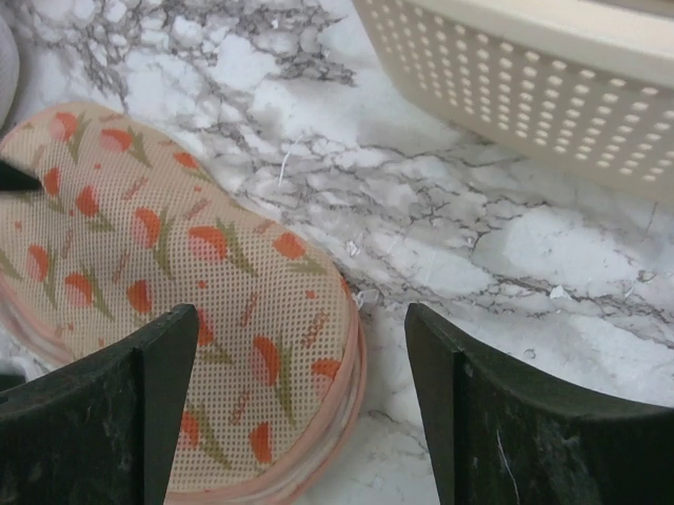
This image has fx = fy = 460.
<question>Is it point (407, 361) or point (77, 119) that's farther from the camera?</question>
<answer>It's point (77, 119).</answer>
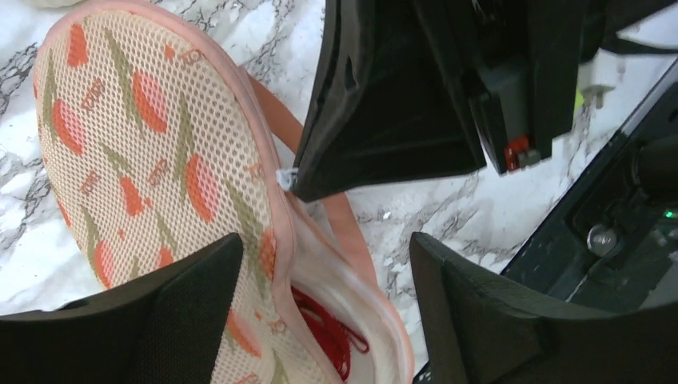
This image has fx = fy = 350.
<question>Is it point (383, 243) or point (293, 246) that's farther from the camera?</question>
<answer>It's point (383, 243).</answer>
